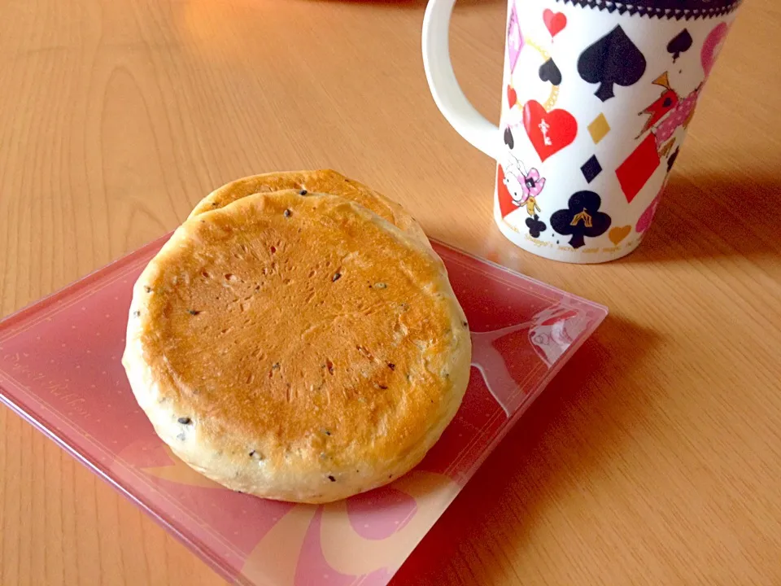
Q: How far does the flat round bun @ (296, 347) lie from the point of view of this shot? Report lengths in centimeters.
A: About 27.9cm.
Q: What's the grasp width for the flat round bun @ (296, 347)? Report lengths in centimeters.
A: 10.3cm or so.
